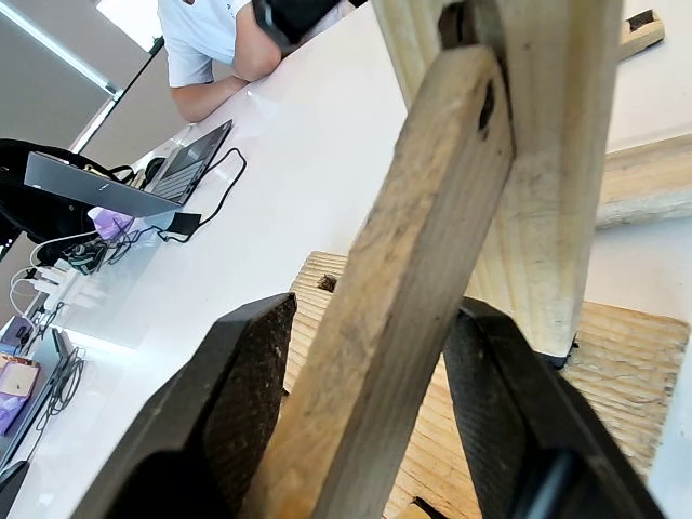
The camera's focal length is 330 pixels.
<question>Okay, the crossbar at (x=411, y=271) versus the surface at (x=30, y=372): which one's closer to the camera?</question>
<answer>the crossbar at (x=411, y=271)</answer>
